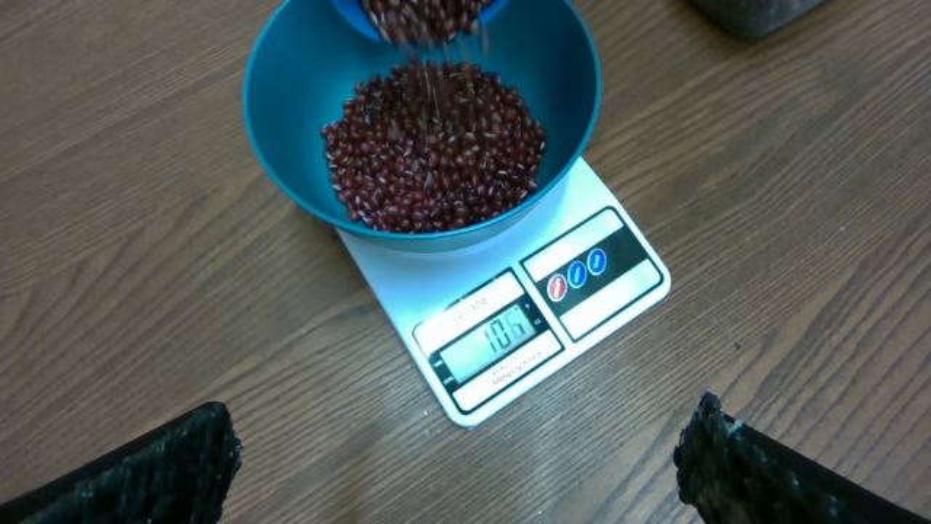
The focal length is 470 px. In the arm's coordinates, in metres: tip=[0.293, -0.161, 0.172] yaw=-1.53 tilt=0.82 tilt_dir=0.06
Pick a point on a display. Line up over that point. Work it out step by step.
Display: pixel (496, 336)
Going straight down, the gripper lands at: (471, 438)
Error right in the picture ≈ 0.014 m
Error up in the picture ≈ 0.053 m
Picture right, in the arm's axes = (cos(yaw), sin(yaw)) = (cos(-1.53), sin(-1.53)) = (0.041, -0.999)
Picture up, in the arm's axes = (-sin(yaw), cos(yaw)) = (0.999, 0.041)
Move = error right × picture right + error up × picture up = 0.014 × (0.041, -0.999) + 0.053 × (0.999, 0.041) = (0.054, -0.012) m
New position = tip + move = (0.293, -0.161) + (0.054, -0.012) = (0.347, -0.173) m
Length of the move = √(0.054² + (-0.012)²) = 0.055 m
Lined up already (within 0.02 m)? 0.055 ≥ 0.02, so no
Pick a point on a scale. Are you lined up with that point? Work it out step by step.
Scale: pixel (505, 304)
Going straight down, the gripper lands at: (471, 438)
Error right in the picture ≈ 0.019 m
Error up in the picture ≈ 0.071 m
Picture right, in the arm's axes = (cos(yaw), sin(yaw)) = (cos(-1.53), sin(-1.53)) = (0.041, -0.999)
Picture up, in the arm's axes = (-sin(yaw), cos(yaw)) = (0.999, 0.041)
Move = error right × picture right + error up × picture up = 0.019 × (0.041, -0.999) + 0.071 × (0.999, 0.041) = (0.072, -0.016) m
New position = tip + move = (0.293, -0.161) + (0.072, -0.016) = (0.365, -0.177) m
Length of the move = √(0.072² + (-0.016)²) = 0.074 m
Lined up (within 0.02 m)? 0.074 ≥ 0.02, so no
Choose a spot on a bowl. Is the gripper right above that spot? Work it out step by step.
Bowl: pixel (314, 57)
Going straight down, the gripper lands at: (471, 438)
Error right in the picture ≈ -0.088 m
Error up in the picture ≈ 0.197 m
Picture right, in the arm's axes = (cos(yaw), sin(yaw)) = (cos(-1.53), sin(-1.53)) = (0.041, -0.999)
Picture up, in the arm's axes = (-sin(yaw), cos(yaw)) = (0.999, 0.041)
Move = error right × picture right + error up × picture up = -0.088 × (0.041, -0.999) + 0.197 × (0.999, 0.041) = (0.193, 0.096) m
New position = tip + move = (0.293, -0.161) + (0.193, 0.096) = (0.486, -0.065) m
Length of the move = √(0.193² + 0.096²) = 0.216 m
Lined up (within 0.02 m)? 0.216 ≥ 0.02, so no
